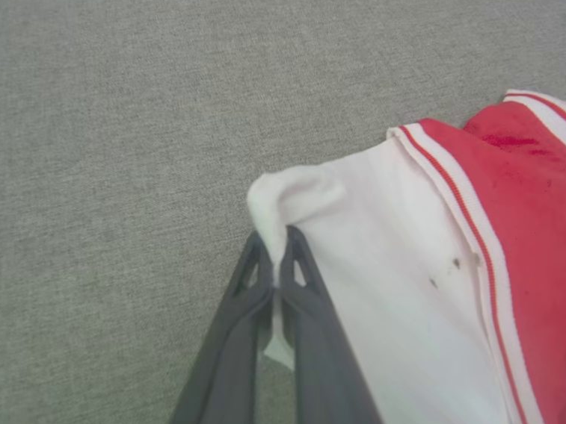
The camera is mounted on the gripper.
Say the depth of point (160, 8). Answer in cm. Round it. 21 cm
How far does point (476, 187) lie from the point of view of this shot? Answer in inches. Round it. 6 in
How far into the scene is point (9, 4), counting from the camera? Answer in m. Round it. 0.22 m
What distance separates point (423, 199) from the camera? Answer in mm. 157 mm
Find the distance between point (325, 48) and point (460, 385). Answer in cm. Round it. 17 cm
